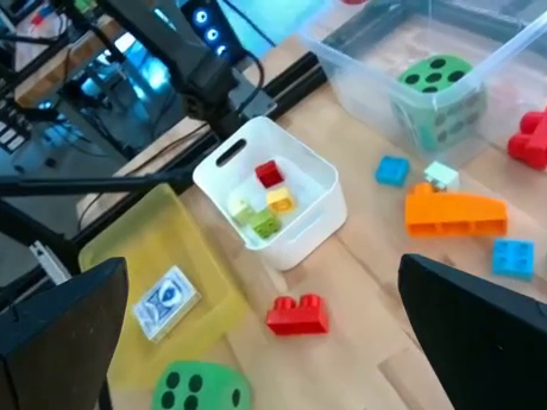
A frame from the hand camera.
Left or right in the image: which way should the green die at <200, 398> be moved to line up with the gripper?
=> right
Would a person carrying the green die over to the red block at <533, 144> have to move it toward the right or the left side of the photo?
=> right
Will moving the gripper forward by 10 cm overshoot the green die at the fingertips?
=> no
